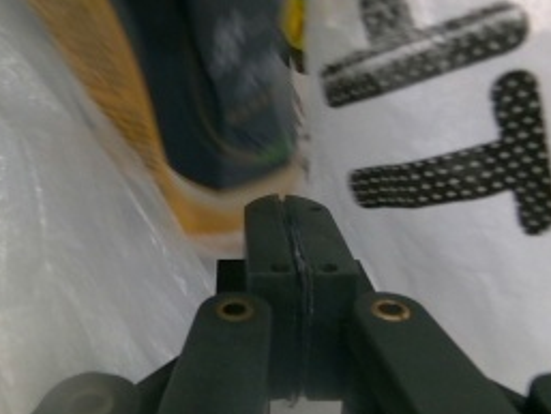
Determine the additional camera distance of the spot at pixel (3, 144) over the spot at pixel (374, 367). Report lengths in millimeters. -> It's 123 millimeters farther away.
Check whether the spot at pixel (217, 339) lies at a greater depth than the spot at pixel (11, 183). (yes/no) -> No
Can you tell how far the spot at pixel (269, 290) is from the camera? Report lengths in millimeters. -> Around 79 millimeters.
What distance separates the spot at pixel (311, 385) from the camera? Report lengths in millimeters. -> About 78 millimeters.
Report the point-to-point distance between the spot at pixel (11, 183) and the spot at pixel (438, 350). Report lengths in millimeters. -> Best guess: 178 millimeters.
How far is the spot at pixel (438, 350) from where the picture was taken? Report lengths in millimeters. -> The depth is 65 millimeters.
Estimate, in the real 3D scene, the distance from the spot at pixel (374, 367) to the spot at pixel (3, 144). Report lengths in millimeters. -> Around 183 millimeters, point to point.
